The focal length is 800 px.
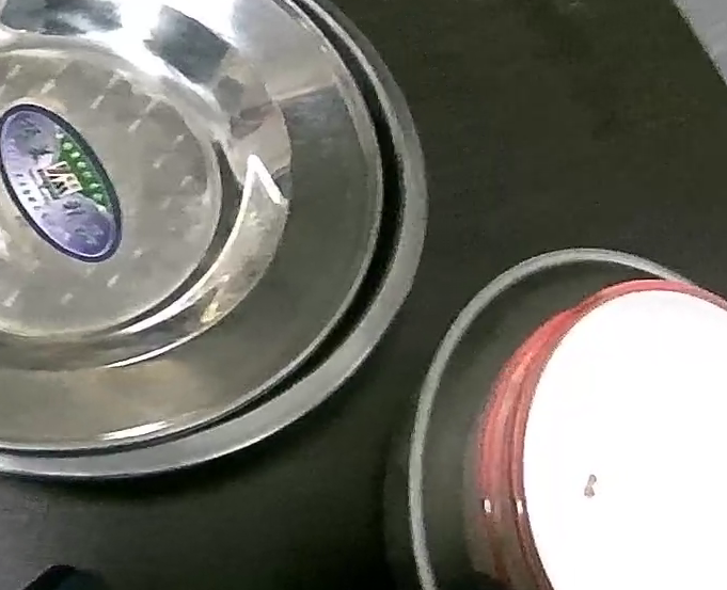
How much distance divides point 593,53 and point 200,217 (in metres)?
0.20

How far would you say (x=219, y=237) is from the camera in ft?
0.64

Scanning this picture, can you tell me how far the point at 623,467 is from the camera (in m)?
0.14

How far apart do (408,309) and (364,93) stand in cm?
6.0

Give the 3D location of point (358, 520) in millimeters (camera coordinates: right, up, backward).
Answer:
(-1, -54, -186)

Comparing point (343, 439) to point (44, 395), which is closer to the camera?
point (44, 395)

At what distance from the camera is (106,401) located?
15.2cm

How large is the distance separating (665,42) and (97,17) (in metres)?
0.26

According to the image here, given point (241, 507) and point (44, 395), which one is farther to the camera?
point (241, 507)

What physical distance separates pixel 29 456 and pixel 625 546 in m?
0.11

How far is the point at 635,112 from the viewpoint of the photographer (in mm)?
305

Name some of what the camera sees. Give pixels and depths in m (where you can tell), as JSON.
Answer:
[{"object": "red-rimmed white bowl", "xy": [674, 461], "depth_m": 0.145}, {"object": "steel bowl", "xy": [430, 429]}]

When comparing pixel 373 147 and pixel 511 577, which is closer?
pixel 511 577

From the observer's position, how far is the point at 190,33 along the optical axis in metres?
0.21

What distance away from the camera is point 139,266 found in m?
0.18

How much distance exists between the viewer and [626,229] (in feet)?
0.88

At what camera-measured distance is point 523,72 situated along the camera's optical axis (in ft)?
0.94

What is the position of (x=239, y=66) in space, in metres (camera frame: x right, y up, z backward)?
(-0.032, 0.063, -0.210)
